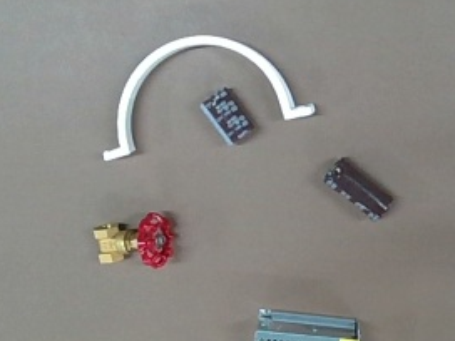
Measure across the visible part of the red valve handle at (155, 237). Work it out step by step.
Actual size ~ 5.1 cm
Opposite edges: (155, 213), (155, 268)
Size in pixels = 268 - 213 = 55 px
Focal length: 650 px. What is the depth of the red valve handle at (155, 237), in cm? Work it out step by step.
Distance = focal length * actual size / size in pixels = 650 * 5.1 / 55 = 60.3 cm
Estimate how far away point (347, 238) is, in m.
0.629
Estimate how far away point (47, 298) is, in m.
0.657
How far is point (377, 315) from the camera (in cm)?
64.2
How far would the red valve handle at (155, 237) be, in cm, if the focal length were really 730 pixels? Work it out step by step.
Distance = focal length * actual size / size in pixels = 730 * 5.1 / 55 = 67.7 cm
